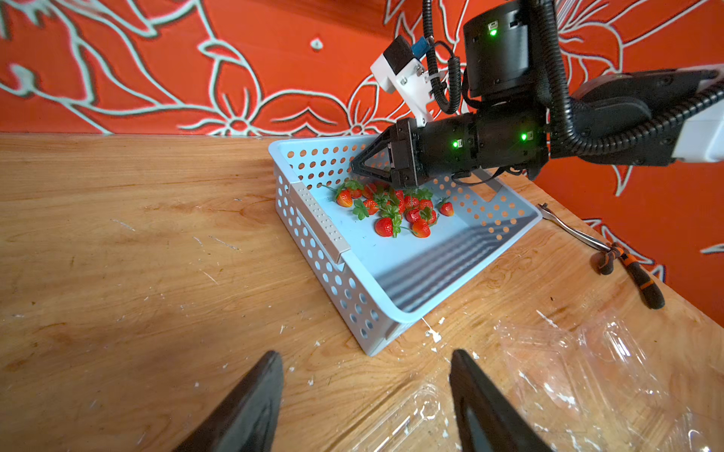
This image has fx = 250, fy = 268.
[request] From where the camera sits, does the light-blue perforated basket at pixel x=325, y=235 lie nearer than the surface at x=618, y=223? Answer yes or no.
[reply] Yes.
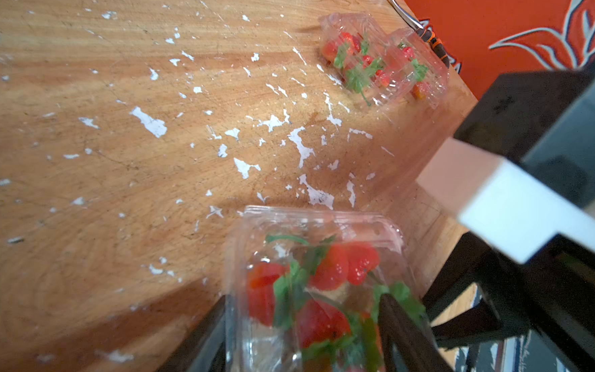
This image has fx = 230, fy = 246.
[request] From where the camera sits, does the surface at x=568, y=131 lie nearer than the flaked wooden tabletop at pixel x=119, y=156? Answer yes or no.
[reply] Yes.
